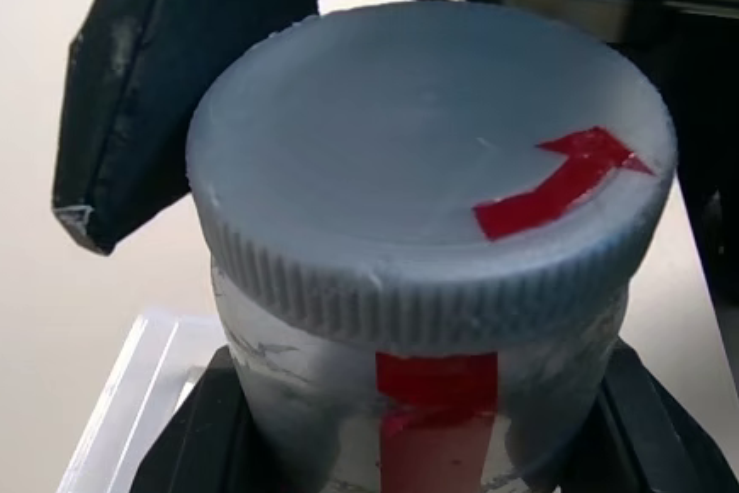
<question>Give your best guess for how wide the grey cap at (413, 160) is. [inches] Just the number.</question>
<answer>2.0</answer>
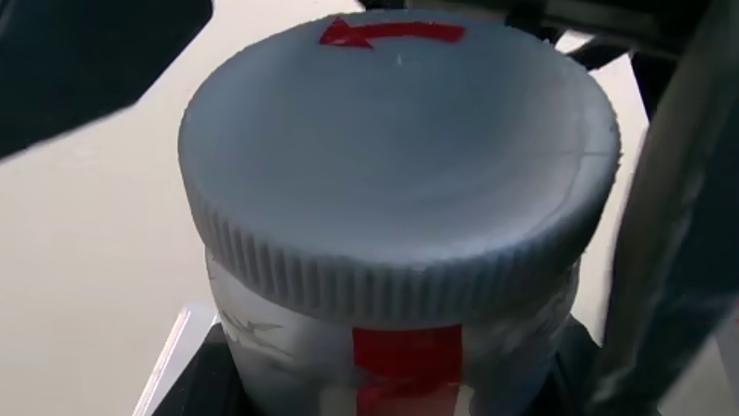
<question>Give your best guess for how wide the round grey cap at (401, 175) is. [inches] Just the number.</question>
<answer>1.9</answer>
